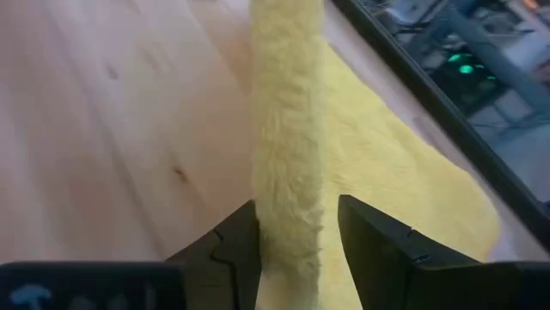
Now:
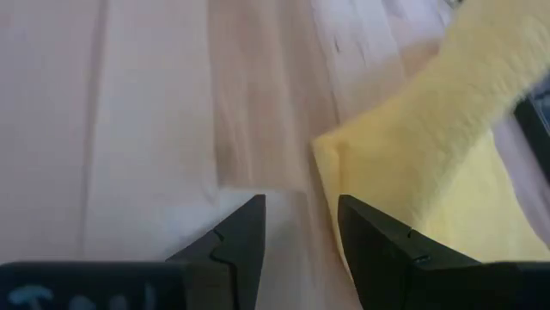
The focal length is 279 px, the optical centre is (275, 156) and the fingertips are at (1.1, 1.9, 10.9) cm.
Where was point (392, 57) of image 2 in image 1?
[201, 49]
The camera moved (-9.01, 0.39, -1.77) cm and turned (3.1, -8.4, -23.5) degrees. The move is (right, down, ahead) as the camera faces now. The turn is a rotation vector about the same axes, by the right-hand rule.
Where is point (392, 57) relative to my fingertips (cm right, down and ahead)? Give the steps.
In image 1: (201, 49)
Lens distortion: small
Without the rotation = (201, 49) rotated by (-3.1, 8.4, 23.5) degrees = (287, 56)
Shift in x = 287 − 392 = -105 px
Pixels from centre = 287 − 275 = 12 px
Depth = (focal length × move right − pixels from centre × move ahead) ÷ shift = (279 × (-9.01) − 12 × (-1.77)) ÷ (-105) = (-2513.79 − (-21.24)) ÷ (-105) = -2492.55 ÷ (-105) = 23.7 cm
Right of the camera = (x − centre x) × depth ÷ focal length = (392 − 275) × 23.7 ÷ 279 = 9.9 cm
Down from the camera = (y − centre y) × depth ÷ focal length = (57 − 156) × 23.7 ÷ 279 = -8.4 cm
Offset = (right, down, depth) − fingertips = (9.9, -8.4, 23.7) − (1.1, 1.9, 10.9) = (8.8, -10.3, 12.8) cm
If I closed now, would that point be between the fingertips? no
